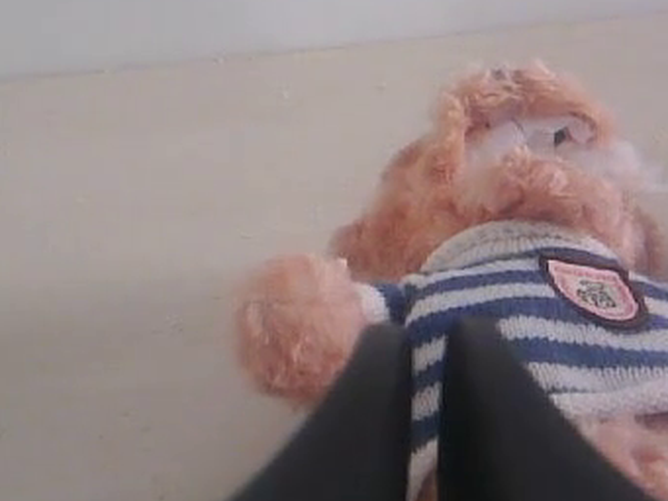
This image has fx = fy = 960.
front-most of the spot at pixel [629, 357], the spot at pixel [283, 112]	the spot at pixel [629, 357]
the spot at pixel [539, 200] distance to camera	13.2 inches
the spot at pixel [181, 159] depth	23.4 inches
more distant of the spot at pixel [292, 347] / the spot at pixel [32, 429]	the spot at pixel [32, 429]
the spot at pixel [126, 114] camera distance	25.7 inches
